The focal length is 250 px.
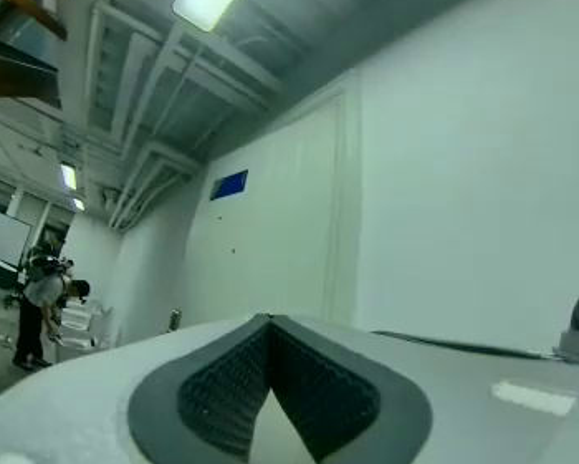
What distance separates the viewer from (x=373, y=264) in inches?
22.35

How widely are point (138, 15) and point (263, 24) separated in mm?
706

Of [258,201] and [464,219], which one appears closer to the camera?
[464,219]

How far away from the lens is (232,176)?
1.131 m

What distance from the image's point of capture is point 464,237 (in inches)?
17.53

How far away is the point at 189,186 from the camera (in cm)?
204.1

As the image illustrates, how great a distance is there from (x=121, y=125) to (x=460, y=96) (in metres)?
2.017

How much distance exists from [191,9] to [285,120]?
0.583 meters

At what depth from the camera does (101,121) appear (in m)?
1.704

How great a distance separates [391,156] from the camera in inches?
23.73

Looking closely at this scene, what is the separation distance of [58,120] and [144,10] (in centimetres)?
148.8

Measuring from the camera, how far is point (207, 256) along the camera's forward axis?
3.484 feet

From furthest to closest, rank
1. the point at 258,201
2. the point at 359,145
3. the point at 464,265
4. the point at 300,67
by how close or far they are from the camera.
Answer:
the point at 300,67
the point at 258,201
the point at 359,145
the point at 464,265

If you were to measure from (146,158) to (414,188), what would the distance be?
2.040m

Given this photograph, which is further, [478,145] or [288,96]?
[288,96]

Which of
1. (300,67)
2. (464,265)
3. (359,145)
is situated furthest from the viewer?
(300,67)

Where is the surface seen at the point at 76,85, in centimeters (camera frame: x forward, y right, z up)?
(114.1, -142.6, 95.2)

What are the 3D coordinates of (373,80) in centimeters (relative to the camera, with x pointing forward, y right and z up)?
(70.7, 28.4, 48.4)

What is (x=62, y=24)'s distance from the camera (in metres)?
0.682

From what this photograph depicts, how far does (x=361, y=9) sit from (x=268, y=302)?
1260 mm

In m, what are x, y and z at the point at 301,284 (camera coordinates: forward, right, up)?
(0.692, 0.035, -0.145)

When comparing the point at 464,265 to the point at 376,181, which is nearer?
the point at 464,265

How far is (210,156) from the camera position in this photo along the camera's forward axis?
5.978 ft
